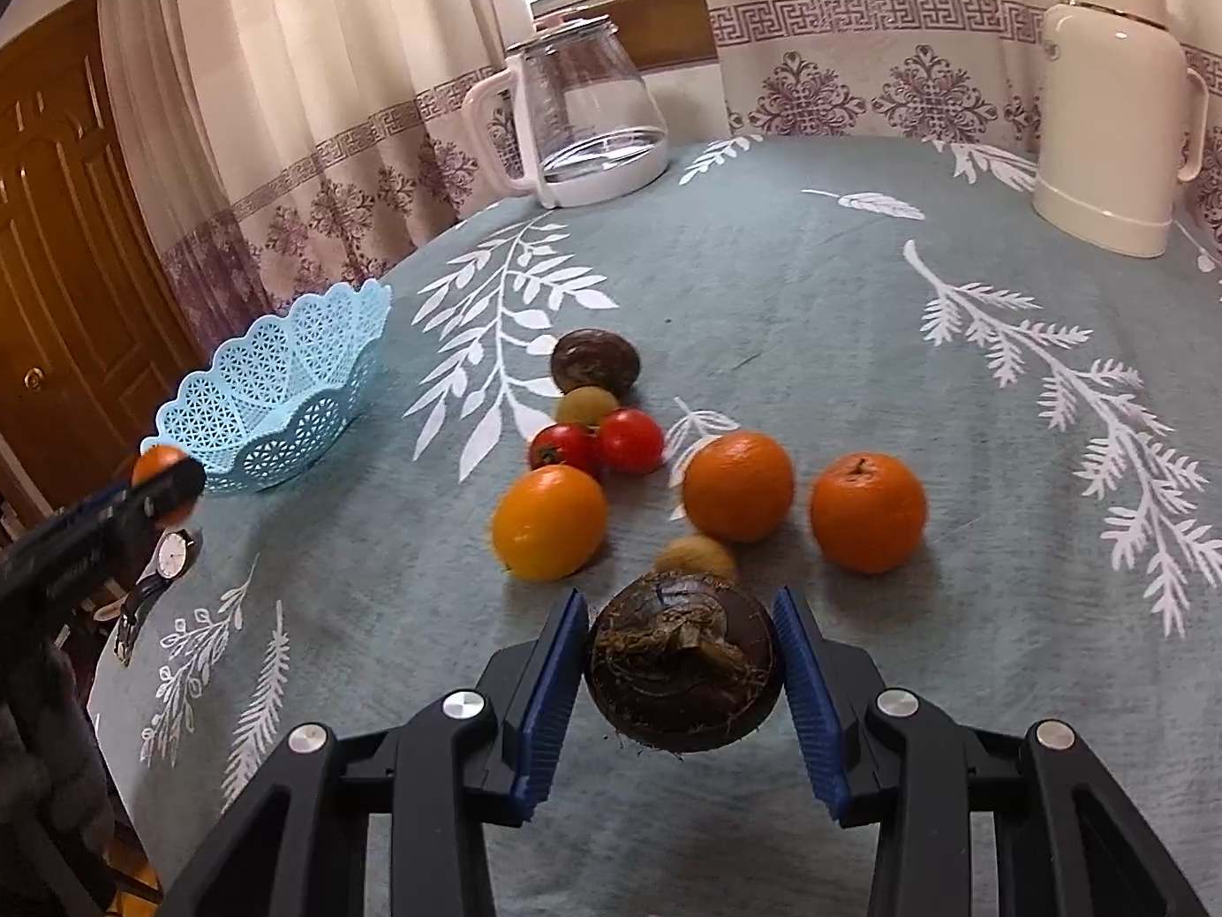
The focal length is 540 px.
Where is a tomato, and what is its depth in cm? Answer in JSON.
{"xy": [629, 439], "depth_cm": 21.2}
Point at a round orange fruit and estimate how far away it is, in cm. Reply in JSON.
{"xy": [869, 506], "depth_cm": 15.6}
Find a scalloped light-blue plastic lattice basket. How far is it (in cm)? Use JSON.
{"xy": [280, 391], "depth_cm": 34.4}
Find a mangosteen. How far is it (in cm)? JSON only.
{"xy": [682, 654], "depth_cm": 9.9}
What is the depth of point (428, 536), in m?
0.22
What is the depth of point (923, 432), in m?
0.21
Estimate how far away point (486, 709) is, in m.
0.07
